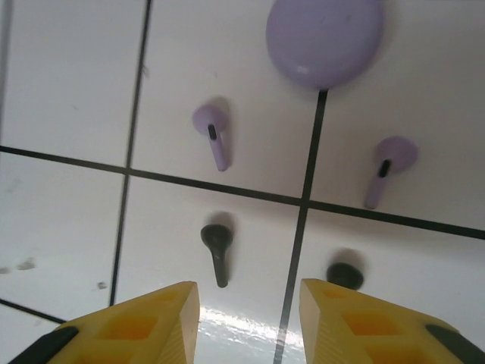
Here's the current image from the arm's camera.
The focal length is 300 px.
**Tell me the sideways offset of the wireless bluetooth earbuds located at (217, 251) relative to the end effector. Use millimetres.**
14 millimetres to the left

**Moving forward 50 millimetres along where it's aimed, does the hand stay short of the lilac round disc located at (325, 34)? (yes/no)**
yes

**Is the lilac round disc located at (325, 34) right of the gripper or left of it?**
right

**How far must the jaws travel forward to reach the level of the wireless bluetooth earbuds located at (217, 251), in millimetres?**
approx. 50 millimetres

